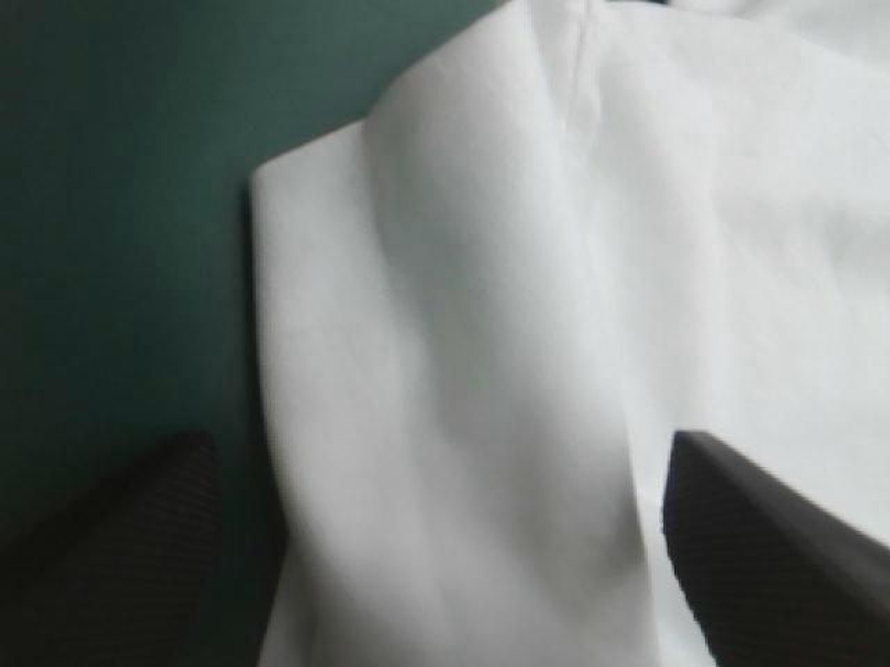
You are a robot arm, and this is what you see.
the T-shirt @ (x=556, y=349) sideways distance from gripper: right 0.7in
